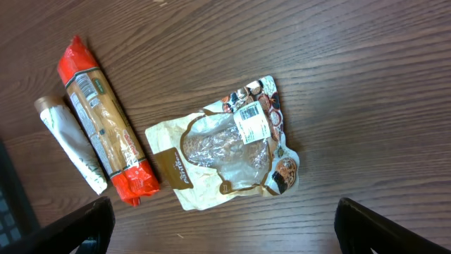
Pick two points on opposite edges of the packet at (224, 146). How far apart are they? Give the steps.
Actual size ≈ 13.5 cm
Edge pixels: (208, 105), (244, 195)
Apparent size = √((244 - 208)² + (195 - 105)²) = 97 px
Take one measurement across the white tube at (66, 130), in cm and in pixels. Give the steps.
Actual size ≈ 21.1 cm
Edge pixels: (43, 97), (106, 185)
Apparent size = √((106 - 43)² + (185 - 97)²) = 108 px
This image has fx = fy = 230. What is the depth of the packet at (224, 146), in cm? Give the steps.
Depth = focal length × actual size / apparent size = 230 × 13.5 / 97 = 32.0 cm
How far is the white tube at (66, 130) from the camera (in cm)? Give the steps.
Depth = focal length × actual size / apparent size = 230 × 21.1 / 108 = 44.9 cm
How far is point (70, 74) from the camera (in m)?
0.39
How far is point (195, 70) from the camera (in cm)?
34.8
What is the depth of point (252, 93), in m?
0.30
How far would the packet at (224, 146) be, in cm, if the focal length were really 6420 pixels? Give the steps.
Depth = focal length × actual size / apparent size = 6420 × 13.5 / 97 = 893.5 cm
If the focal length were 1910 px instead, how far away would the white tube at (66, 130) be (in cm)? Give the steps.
Depth = focal length × actual size / apparent size = 1910 × 21.1 / 108 = 373.2 cm
